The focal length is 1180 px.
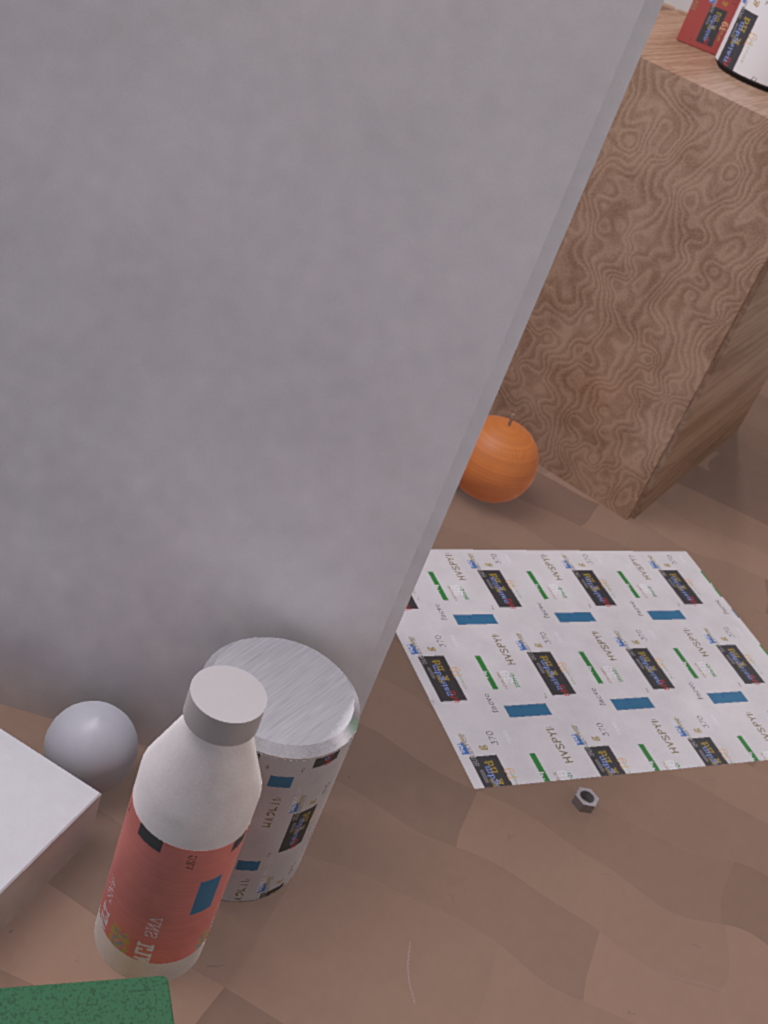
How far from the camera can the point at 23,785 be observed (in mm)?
537

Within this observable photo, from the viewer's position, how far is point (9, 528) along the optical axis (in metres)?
0.552

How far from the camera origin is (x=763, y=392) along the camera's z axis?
4.175 ft

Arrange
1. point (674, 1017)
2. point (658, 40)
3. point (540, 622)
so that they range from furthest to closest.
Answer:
point (658, 40) > point (540, 622) > point (674, 1017)

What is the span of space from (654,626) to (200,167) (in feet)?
1.742

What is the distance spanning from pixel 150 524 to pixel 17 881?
0.537ft

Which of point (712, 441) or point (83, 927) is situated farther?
point (712, 441)

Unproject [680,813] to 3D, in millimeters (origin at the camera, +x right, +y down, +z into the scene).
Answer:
(177, 180, 709)

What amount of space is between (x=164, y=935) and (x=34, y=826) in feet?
0.252

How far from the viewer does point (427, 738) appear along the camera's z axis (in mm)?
693

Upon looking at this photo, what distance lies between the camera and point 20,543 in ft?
1.825

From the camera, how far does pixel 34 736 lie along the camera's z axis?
60.6 cm

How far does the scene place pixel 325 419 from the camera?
19.85 inches

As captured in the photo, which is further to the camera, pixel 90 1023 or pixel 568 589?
pixel 568 589

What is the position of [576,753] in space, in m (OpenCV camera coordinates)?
(0.117, 0.147, 0.722)

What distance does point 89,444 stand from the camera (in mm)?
522

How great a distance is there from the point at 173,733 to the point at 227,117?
0.768ft
